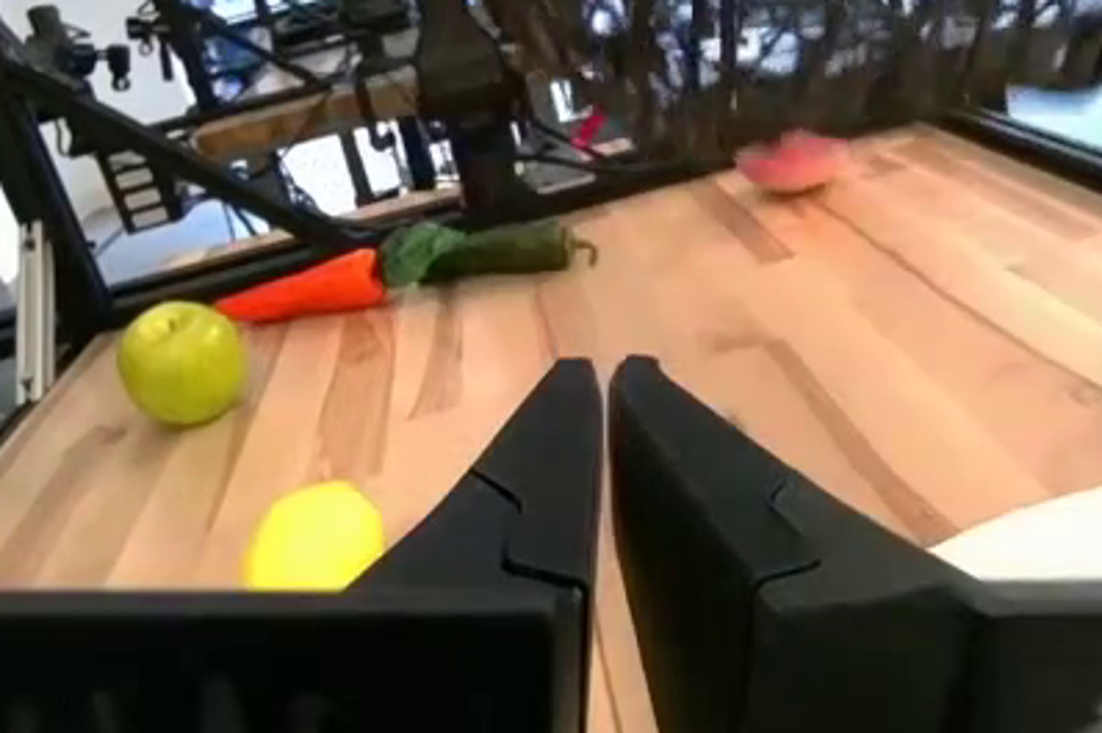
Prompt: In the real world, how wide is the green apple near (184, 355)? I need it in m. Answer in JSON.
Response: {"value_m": 0.072}

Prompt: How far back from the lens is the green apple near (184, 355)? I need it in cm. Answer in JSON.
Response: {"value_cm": 54.7}

